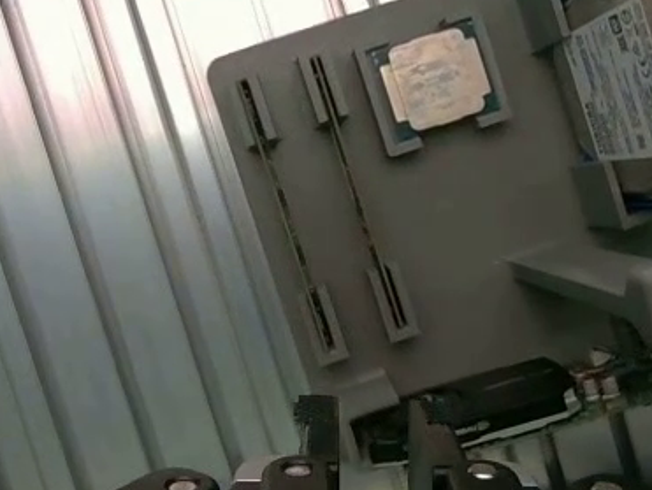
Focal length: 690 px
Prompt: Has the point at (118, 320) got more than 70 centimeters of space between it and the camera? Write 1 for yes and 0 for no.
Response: 0

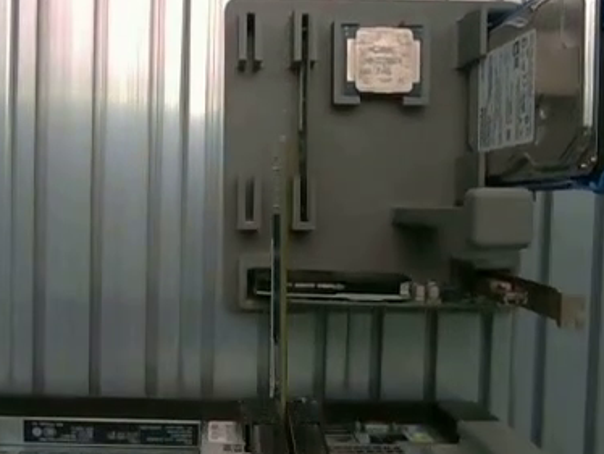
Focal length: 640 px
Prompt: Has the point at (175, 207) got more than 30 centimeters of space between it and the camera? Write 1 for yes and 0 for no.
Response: 1

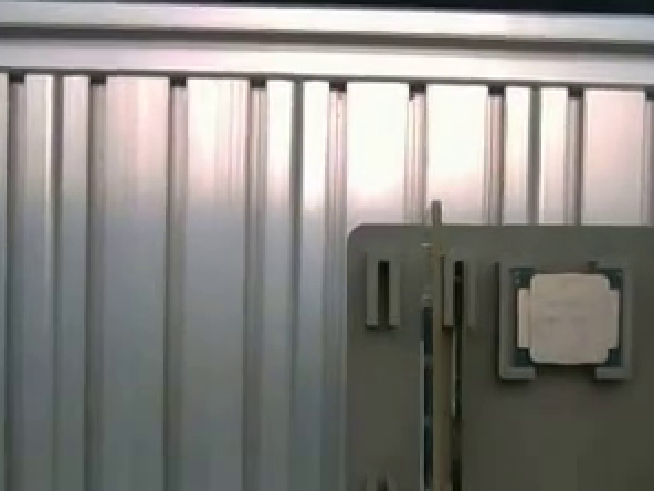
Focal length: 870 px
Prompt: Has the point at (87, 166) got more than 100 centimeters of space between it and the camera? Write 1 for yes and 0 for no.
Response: 0

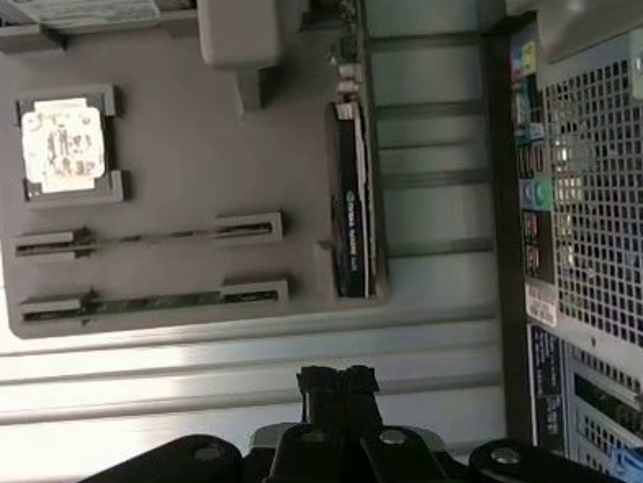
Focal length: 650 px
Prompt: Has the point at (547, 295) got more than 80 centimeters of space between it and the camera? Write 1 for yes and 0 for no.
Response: 0

